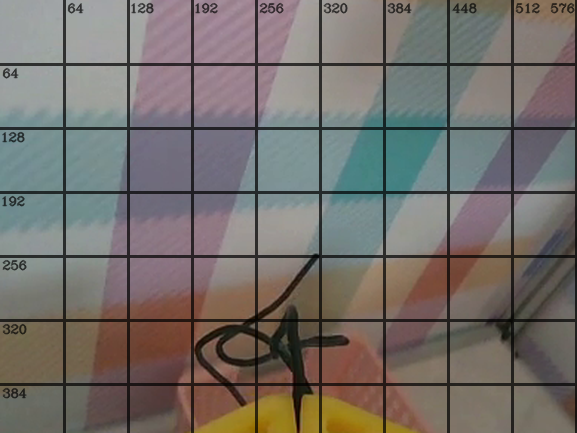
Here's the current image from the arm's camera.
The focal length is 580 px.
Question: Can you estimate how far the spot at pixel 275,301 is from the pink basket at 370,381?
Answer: About 14.4 cm apart.

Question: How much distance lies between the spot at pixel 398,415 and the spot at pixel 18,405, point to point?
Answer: It's about 34.7 cm.

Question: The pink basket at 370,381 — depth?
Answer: 60.3 cm, roughly.

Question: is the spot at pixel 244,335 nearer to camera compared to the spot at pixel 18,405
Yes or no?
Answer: No.

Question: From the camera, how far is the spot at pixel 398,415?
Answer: I'd estimate 57.6 cm.

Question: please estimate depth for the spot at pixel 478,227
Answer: 63.3 cm, roughly.

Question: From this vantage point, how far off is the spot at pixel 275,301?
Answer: The spot at pixel 275,301 sits about 54.8 cm away.

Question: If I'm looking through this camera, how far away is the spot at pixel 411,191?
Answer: It's 52.6 cm away.

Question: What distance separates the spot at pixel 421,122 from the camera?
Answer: I'd estimate 46.4 cm.

